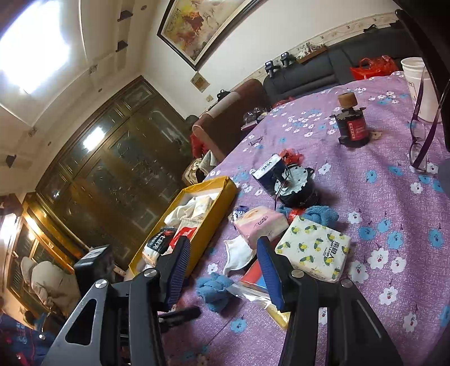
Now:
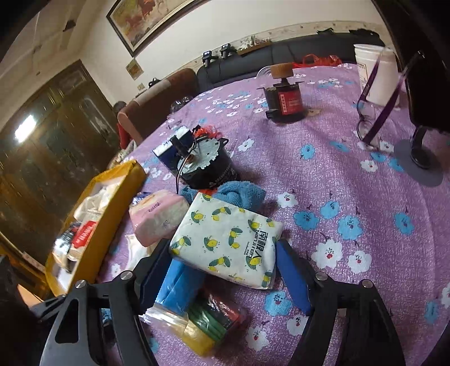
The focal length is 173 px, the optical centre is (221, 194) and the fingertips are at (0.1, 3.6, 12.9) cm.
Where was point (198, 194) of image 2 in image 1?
[296, 215]
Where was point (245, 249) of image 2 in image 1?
[324, 251]
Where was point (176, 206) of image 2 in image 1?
[278, 221]
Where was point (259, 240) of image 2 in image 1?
[333, 247]
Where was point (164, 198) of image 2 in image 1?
[268, 214]
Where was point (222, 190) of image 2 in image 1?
[309, 212]
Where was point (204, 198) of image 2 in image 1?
[300, 219]
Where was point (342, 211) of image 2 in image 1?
[391, 227]
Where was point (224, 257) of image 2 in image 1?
[310, 256]
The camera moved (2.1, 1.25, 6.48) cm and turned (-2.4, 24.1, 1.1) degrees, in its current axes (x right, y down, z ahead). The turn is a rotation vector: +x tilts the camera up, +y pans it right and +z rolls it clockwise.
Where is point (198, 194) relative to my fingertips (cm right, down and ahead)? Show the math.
In image 1: (296, 215)
Lens distortion: too large to triangulate
Depth by eye ≈ 13.8 cm
Right of the camera = (x - centre x) * depth / focal length = (198 - 221) * 13.8 / 173 = -1.8 cm
Down from the camera = (y - centre y) * depth / focal length = (194 - 194) * 13.8 / 173 = 0.0 cm
Offset = (right, down, depth) - fingertips = (-1.8, 0.0, 13.8) - (0.1, 3.6, 12.9) = (-1.9, -3.6, 0.9) cm
Would closing now pinch that exact spot? no
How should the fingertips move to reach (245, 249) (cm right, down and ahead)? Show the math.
In image 1: (324, 251)
Lens distortion: too large to triangulate
Depth by eye ≈ 11.4 cm
Right of the camera = (x - centre x) * depth / focal length = (245 - 221) * 11.4 / 173 = 1.6 cm
Down from the camera = (y - centre y) * depth / focal length = (249 - 194) * 11.4 / 173 = 3.6 cm
Offset = (right, down, depth) - fingertips = (1.6, 3.6, 11.4) - (0.1, 3.6, 12.9) = (1.5, 0.0, -1.5) cm
Would closing now pinch that exact spot? yes
